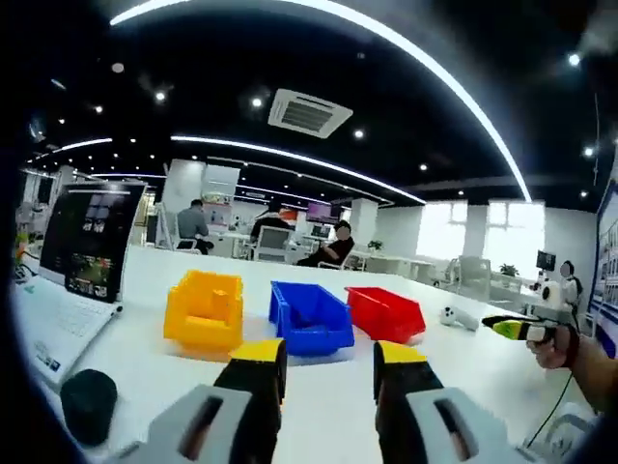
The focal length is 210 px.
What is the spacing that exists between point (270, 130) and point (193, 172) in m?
2.598

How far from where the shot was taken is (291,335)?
0.271 m

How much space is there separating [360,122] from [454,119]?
1375mm

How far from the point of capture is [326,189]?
5.449 meters

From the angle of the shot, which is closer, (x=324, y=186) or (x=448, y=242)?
(x=448, y=242)

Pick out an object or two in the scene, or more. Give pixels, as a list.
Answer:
- black mouse [89, 403]
- open laptop [81, 242]

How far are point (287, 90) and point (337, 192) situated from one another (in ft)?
12.986

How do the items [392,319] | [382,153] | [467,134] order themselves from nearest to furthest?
1. [392,319]
2. [467,134]
3. [382,153]

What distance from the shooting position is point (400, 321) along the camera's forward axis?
43.2cm

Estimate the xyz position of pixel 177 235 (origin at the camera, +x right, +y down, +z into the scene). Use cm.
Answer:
(-190.0, -20.0, 213.0)

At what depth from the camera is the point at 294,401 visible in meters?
0.184

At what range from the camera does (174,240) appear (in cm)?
214.1

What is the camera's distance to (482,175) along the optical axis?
9.806 ft

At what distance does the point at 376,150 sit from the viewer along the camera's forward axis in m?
3.341

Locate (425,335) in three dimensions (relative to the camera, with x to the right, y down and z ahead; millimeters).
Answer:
(239, 201, 410)

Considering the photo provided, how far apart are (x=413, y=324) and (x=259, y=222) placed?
259.0cm

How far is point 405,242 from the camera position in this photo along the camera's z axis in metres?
5.760

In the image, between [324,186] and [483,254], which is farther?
[324,186]
